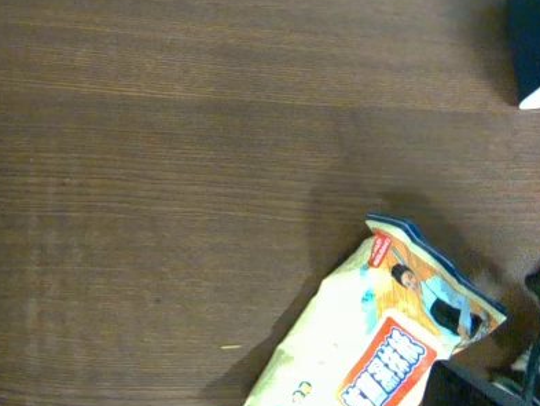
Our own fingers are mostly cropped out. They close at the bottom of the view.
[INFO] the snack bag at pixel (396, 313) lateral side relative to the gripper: Right
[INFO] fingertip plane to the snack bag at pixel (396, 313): 20.9 centimetres
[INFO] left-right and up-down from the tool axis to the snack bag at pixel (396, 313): Right: 14.5 centimetres, down: 13.5 centimetres
